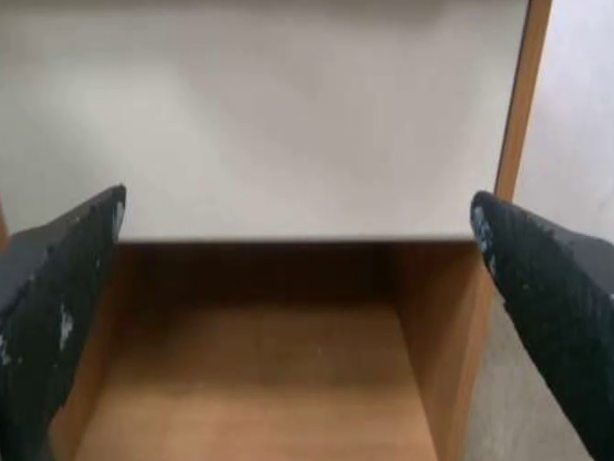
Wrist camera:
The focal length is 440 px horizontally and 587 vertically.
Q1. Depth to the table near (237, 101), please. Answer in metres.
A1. about 0.286 metres

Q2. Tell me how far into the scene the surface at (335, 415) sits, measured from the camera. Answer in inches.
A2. about 19.5 inches

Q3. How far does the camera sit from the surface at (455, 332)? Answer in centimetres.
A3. about 41.2 centimetres

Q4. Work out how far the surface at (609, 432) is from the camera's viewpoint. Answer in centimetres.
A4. about 8.2 centimetres

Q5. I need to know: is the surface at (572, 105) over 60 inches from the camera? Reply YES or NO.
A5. NO

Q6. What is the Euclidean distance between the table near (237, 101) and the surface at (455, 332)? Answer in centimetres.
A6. about 25.4 centimetres

